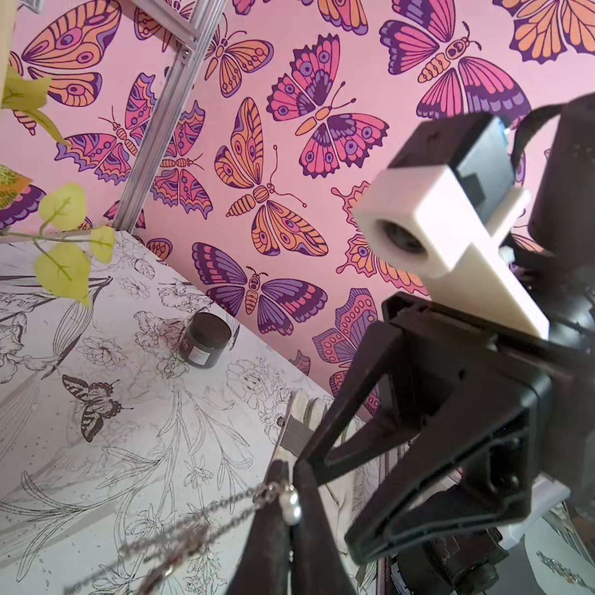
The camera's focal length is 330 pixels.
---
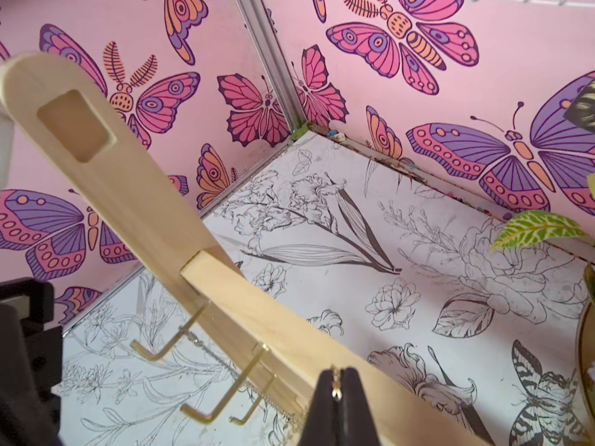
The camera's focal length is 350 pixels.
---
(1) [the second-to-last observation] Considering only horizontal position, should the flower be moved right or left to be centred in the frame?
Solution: Right.
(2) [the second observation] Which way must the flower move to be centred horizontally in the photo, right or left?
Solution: Left.
